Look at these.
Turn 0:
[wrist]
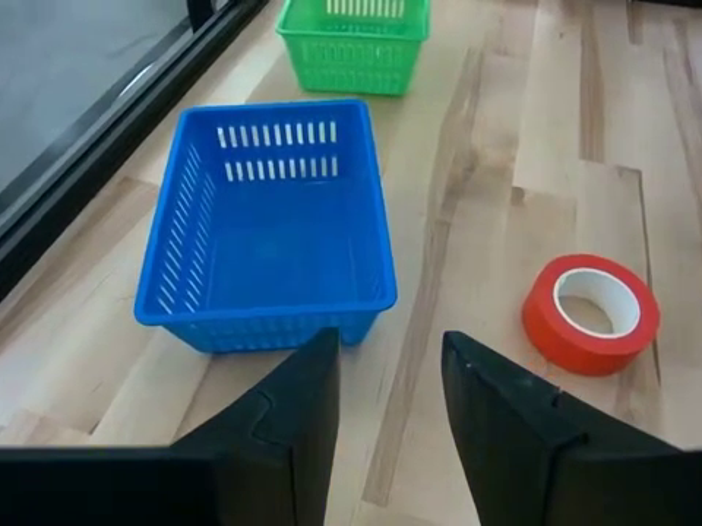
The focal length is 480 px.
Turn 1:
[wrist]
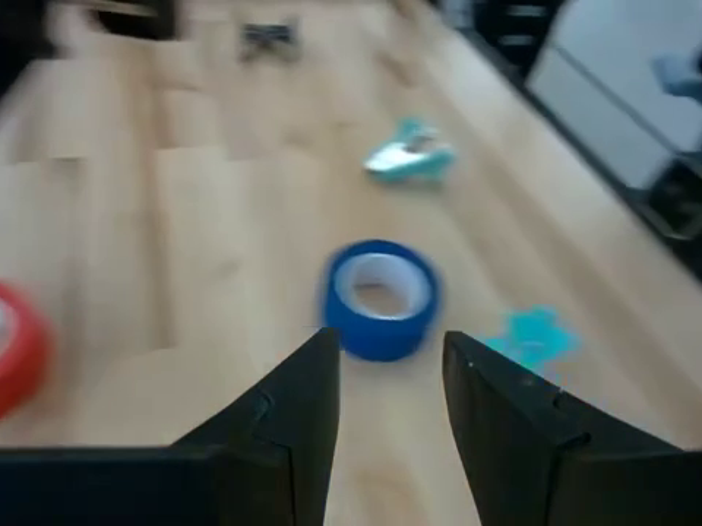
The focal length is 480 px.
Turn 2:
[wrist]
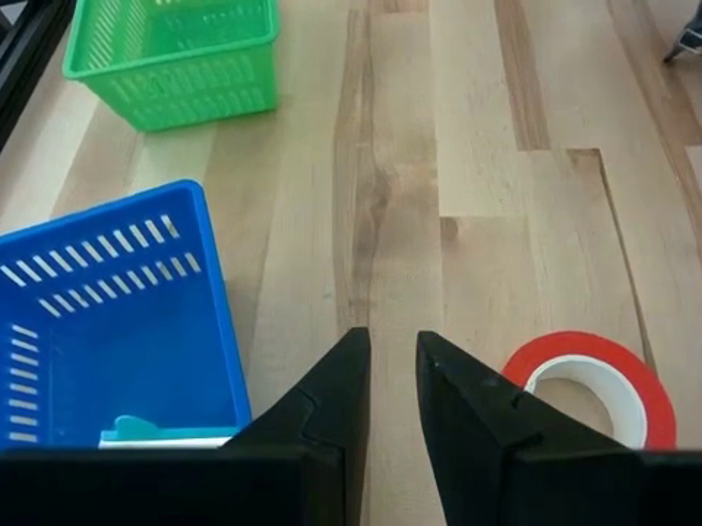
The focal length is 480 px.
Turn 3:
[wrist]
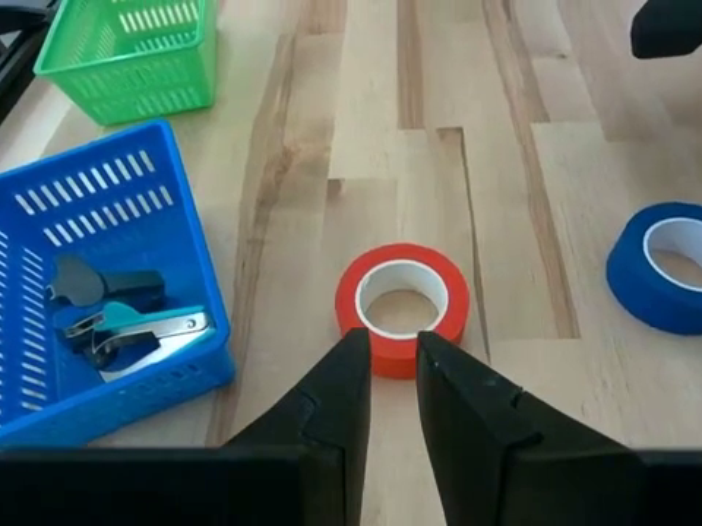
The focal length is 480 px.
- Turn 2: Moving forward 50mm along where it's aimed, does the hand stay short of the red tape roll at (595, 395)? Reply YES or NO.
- YES.
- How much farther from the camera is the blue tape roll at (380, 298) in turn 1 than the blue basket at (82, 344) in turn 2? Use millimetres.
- 39mm.
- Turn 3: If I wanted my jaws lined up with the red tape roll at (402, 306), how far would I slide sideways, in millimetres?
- 17mm to the right.
